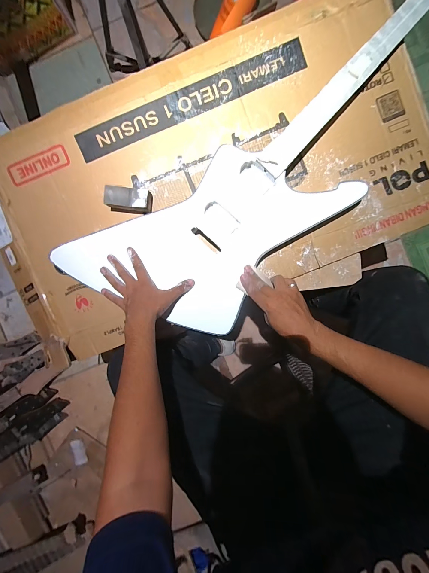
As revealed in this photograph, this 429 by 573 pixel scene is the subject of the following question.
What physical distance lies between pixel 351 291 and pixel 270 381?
0.524 m

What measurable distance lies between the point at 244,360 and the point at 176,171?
72.3cm

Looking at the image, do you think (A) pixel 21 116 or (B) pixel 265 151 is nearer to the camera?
(B) pixel 265 151

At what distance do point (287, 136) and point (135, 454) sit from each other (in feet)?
1.888

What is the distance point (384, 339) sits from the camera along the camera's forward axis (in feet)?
1.431

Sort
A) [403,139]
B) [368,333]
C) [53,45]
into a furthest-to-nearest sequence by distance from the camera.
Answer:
[53,45] > [403,139] > [368,333]

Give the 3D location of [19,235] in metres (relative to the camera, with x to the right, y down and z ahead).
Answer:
(-0.438, -0.114, 0.550)

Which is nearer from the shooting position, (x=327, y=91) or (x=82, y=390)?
(x=327, y=91)

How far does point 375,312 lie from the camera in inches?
18.25

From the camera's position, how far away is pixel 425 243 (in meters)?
0.927

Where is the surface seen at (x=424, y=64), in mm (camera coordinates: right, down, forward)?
(781, -826, 914)

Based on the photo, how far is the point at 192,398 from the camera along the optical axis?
0.439 m

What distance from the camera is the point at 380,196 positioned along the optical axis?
528mm

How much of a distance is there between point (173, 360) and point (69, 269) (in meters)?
0.297

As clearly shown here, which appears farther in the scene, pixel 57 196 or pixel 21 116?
pixel 21 116

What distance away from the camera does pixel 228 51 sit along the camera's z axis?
50.9cm

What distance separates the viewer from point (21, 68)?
0.946 metres

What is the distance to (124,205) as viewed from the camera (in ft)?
1.681

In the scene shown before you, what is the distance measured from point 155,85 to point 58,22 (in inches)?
31.00

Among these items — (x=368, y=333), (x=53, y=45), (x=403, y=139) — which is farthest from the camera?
(x=53, y=45)

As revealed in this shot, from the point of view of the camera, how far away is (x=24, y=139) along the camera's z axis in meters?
0.524

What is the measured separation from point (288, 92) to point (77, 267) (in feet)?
1.898

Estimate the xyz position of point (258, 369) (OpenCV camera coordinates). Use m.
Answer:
(0.171, 0.320, 0.951)
